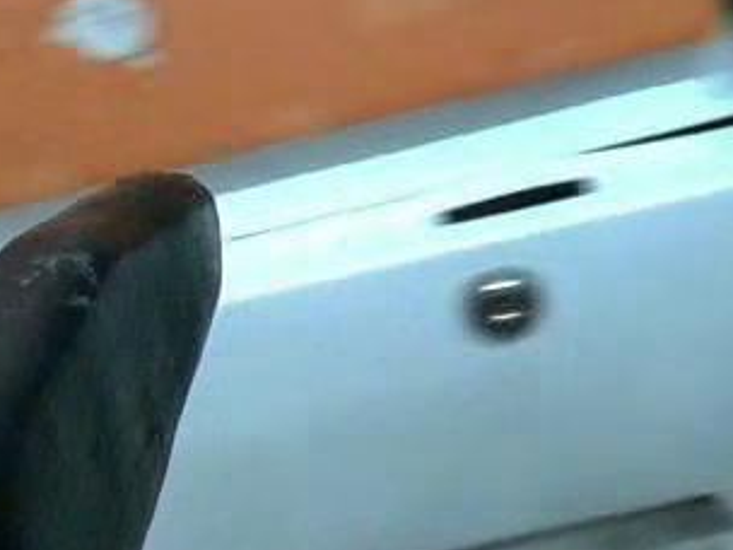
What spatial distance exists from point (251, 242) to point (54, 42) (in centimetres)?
6.2

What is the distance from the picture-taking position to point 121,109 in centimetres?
20.9

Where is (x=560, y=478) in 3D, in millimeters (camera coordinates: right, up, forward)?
(54, -57, 279)

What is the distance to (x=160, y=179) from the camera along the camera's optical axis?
9.6 cm

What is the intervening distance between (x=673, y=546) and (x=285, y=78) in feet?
0.686

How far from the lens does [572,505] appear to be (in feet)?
0.953

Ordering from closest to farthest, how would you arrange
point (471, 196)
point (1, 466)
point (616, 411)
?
point (1, 466) → point (471, 196) → point (616, 411)

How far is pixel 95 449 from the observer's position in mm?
73

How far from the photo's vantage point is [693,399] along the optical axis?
0.260 m

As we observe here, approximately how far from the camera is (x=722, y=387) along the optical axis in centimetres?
25.8

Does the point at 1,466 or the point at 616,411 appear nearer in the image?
the point at 1,466

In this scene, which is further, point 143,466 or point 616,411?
point 616,411

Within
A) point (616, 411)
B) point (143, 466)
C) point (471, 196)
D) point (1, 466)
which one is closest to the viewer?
point (1, 466)

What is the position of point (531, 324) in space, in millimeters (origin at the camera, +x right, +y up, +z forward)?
(40, -12, 237)

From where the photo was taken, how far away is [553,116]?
0.725 feet

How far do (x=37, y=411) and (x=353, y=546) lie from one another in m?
0.237

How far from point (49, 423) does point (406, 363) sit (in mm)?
179

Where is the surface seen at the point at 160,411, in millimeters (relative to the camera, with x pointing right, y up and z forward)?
(-17, -11, 86)

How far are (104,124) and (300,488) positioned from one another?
112mm

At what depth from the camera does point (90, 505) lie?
0.073 m

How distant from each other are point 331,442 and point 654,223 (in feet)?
0.325

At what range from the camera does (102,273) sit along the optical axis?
7.4 cm

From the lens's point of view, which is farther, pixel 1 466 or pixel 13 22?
pixel 13 22
